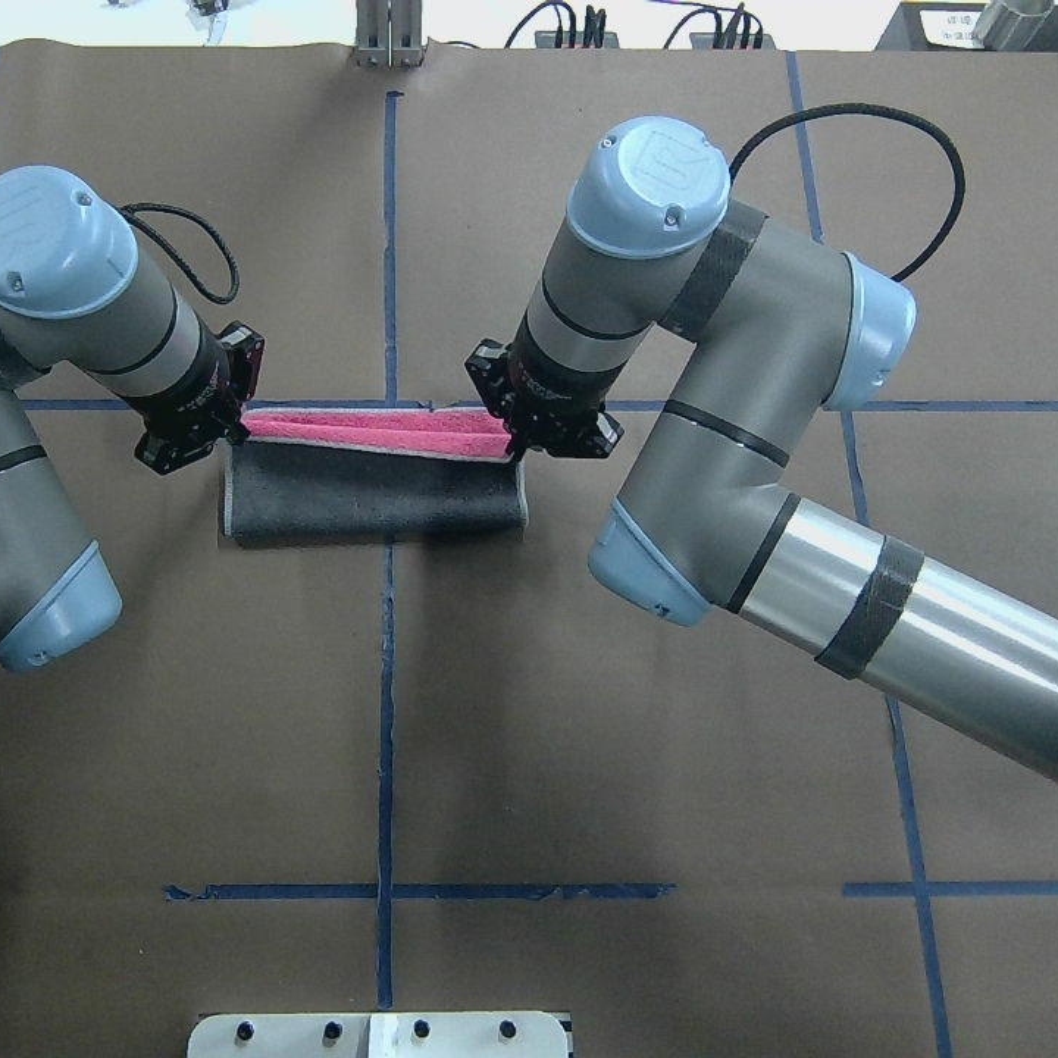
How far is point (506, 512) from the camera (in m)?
0.846
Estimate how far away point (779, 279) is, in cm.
54.0
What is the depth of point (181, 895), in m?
0.758
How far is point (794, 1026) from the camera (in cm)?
72.9
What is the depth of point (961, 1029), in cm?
73.0
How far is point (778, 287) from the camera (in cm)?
54.1
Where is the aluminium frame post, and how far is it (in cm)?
(388, 33), 98.9 cm
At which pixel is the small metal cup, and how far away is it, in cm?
(1002, 25), 108.1 cm
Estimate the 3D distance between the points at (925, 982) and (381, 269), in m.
0.719
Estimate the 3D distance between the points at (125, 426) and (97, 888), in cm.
37.8
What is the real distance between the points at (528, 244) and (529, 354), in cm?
32.4
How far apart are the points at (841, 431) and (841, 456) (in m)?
0.023
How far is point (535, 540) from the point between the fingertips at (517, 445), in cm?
8.0
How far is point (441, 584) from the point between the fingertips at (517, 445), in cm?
12.9
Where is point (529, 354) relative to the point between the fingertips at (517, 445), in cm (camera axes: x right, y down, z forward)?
-0.9, -4.6, -16.7
